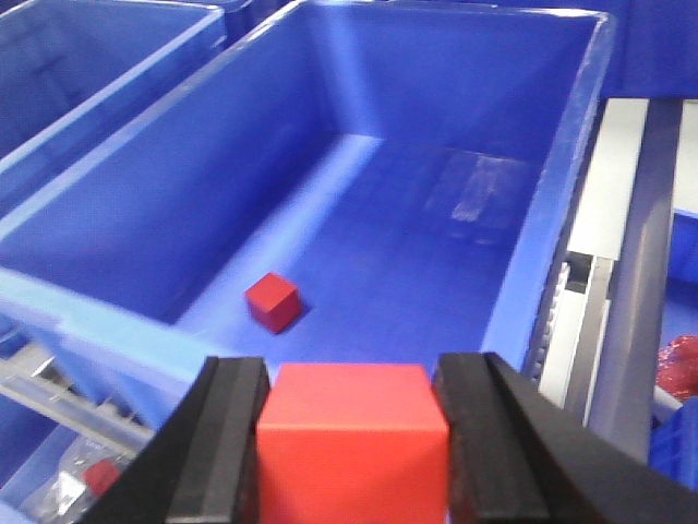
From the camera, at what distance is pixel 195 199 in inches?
20.85

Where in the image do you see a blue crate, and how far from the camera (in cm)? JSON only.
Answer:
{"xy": [164, 197], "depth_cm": 49.2}

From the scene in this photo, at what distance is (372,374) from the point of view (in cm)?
11.5

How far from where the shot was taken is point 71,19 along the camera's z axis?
2.459 ft

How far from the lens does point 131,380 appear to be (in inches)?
14.00

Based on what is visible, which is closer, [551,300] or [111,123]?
[551,300]

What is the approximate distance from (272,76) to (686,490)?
1.929 feet

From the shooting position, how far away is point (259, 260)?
0.57 m

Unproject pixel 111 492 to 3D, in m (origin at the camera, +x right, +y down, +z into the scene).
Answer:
(-0.031, 0.033, 0.072)

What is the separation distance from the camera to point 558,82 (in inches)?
22.19

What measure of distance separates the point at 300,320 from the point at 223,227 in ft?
0.48

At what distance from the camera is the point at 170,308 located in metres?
0.53

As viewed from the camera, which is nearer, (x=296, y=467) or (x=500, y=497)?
(x=500, y=497)

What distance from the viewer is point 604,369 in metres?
0.41

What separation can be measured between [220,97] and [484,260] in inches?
11.93

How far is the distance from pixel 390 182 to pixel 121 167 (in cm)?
30.5

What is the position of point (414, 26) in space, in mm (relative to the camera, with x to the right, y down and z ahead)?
(72, -235, 589)

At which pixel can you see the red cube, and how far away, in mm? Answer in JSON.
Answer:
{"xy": [352, 447], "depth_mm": 95}

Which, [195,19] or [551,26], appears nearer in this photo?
[551,26]
